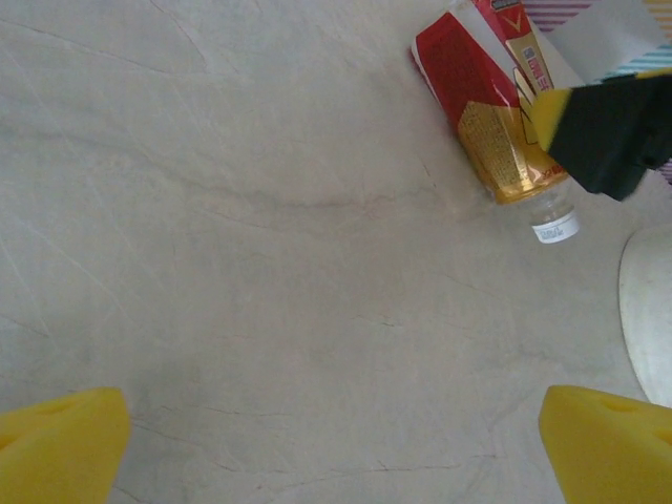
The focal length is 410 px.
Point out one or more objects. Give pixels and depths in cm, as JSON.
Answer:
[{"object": "bottle", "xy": [483, 117], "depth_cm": 27.9}]

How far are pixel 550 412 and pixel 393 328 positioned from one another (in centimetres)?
15.8

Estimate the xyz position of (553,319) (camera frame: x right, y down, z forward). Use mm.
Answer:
(190, 56, 347)

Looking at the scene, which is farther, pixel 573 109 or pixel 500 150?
pixel 500 150

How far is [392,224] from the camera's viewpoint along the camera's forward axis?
0.861ft

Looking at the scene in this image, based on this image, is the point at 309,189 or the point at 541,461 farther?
the point at 541,461

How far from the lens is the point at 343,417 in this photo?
0.716 feet

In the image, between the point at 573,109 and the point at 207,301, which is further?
the point at 573,109

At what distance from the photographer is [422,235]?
27.6 centimetres

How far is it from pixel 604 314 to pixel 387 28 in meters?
0.333

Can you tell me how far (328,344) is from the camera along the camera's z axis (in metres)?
0.221

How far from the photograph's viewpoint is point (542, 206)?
302mm

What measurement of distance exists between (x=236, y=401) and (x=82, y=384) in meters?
0.064

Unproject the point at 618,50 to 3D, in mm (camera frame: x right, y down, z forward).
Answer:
(313, -219, 442)

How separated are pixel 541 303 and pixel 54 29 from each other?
1.195 ft

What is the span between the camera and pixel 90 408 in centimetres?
8.0

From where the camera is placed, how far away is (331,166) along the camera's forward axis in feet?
0.800

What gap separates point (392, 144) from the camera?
276 millimetres
